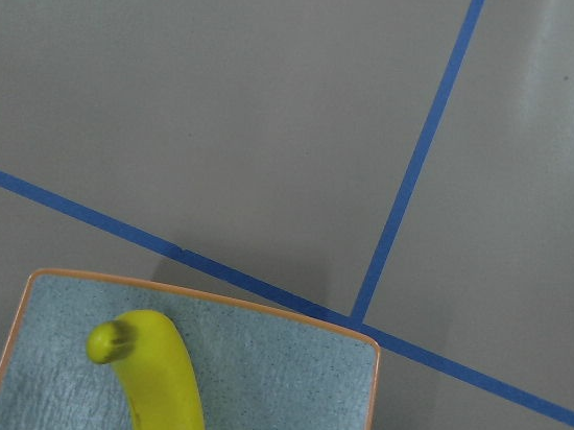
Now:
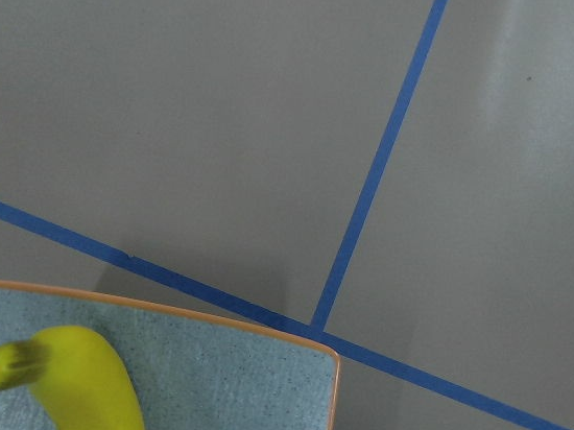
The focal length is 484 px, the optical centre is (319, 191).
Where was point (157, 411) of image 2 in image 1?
[210, 392]
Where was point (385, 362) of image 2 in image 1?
[422, 354]
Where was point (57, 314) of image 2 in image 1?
[121, 301]
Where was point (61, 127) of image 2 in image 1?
[119, 130]
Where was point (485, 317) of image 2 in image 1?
[521, 313]
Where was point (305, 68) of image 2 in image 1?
[345, 71]
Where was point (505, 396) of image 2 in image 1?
[540, 389]
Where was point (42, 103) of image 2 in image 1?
[102, 107]
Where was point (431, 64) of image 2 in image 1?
[468, 65]
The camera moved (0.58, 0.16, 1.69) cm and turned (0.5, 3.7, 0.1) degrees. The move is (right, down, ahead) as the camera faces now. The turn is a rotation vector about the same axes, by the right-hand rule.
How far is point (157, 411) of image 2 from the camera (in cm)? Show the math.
In image 1: (210, 392)
Lens distortion: small
Corrected for the turn = (210, 392) rotated by (-0.5, -3.7, -0.1) degrees = (177, 401)
Shift in x = 177 - 157 = 20 px
Pixels from centre = 177 - 319 = -142 px
Depth = (focal length * move right - pixels from centre * move ahead) / shift = (484 * 0.58 - (-142) * 1.69) / 20 = (280.72 - (-239.98)) / 20 = 520.7 / 20 = 26.0 cm
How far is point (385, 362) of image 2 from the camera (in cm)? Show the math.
In image 1: (422, 354)
Lens distortion: small
Corrected for the turn = (422, 354) rotated by (-0.5, -3.7, -0.1) degrees = (390, 357)
Shift in x = 390 - 385 = 5 px, too small to triangulate
Depth by eye ~ 33.6 cm
